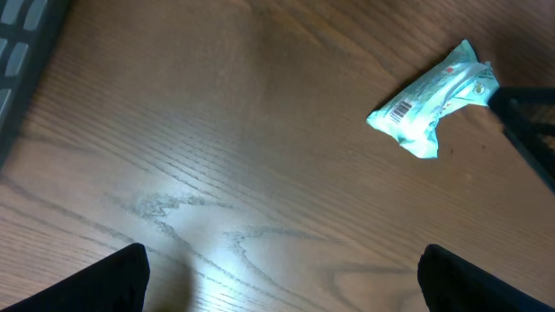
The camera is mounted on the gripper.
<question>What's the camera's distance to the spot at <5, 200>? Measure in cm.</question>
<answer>28.3 centimeters</answer>
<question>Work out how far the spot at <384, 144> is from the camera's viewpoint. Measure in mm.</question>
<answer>311 millimeters</answer>
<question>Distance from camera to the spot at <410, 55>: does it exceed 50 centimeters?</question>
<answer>No</answer>
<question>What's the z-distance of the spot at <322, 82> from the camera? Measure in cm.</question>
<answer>29.3 centimeters</answer>
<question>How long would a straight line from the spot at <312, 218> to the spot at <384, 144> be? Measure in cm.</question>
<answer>11.1 centimeters</answer>
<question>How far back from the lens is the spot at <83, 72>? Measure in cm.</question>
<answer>27.0 centimeters</answer>
